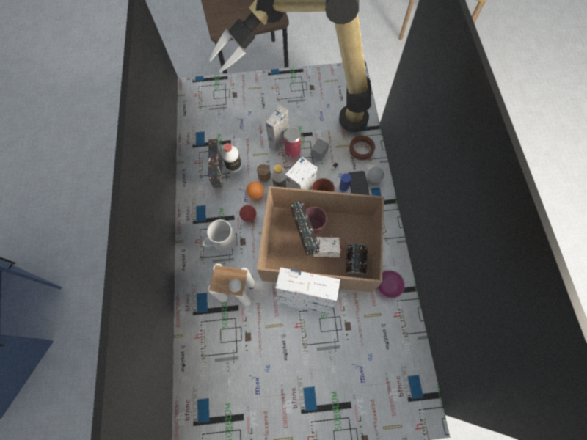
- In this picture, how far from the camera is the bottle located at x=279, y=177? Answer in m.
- 1.39 meters
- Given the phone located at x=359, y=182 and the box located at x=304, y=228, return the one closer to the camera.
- the box
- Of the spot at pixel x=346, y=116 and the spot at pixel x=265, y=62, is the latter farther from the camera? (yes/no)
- yes
